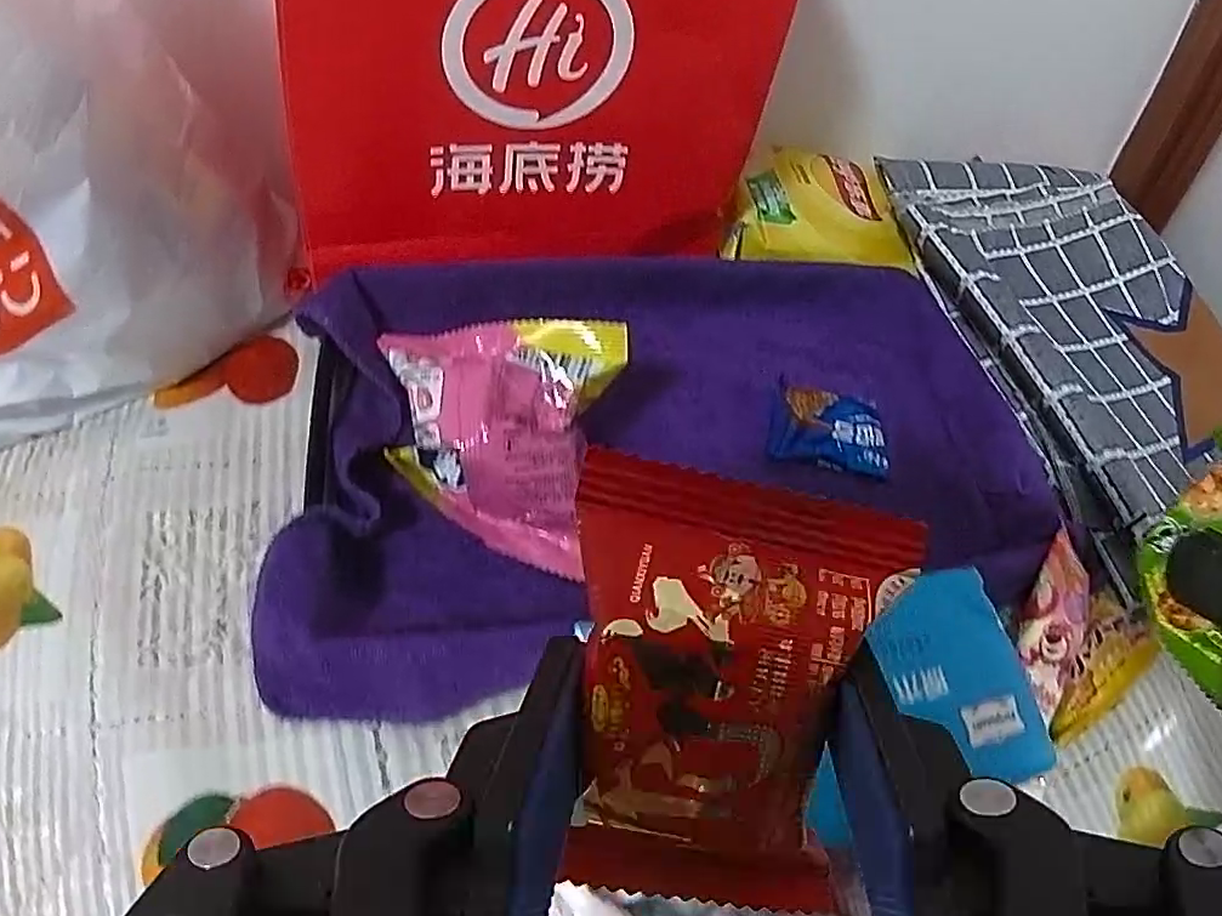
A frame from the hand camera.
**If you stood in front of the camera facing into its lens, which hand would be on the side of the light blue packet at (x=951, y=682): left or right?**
left

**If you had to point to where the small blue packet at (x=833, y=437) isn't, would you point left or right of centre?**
left

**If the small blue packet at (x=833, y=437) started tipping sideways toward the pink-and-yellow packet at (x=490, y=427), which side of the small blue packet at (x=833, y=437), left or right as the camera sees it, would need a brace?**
left

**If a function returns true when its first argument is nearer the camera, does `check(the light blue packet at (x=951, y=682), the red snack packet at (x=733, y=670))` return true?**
no

